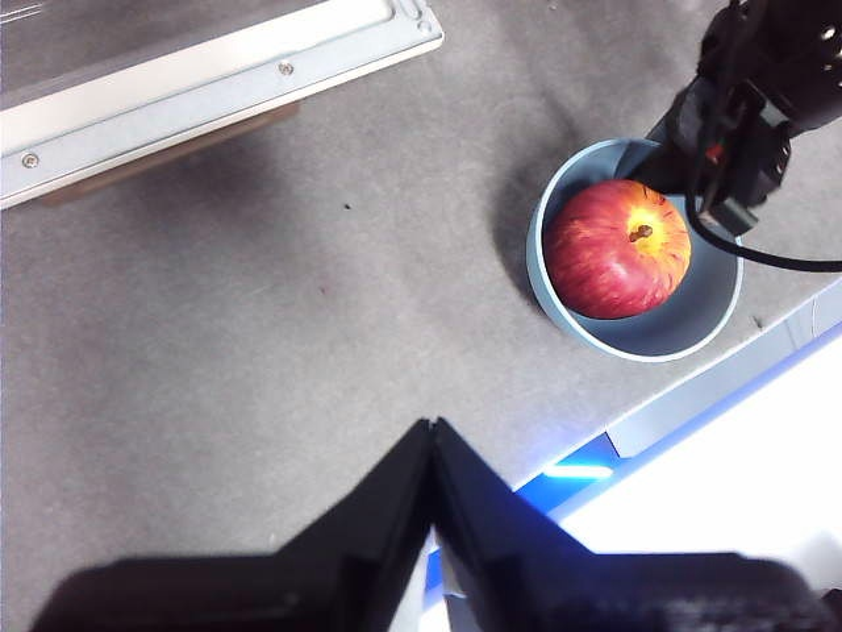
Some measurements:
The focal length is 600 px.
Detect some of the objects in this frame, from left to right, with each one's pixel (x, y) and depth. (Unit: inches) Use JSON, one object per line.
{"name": "red apple", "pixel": [619, 249], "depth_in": 11.8}
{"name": "blue bowl", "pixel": [707, 296], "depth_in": 12.9}

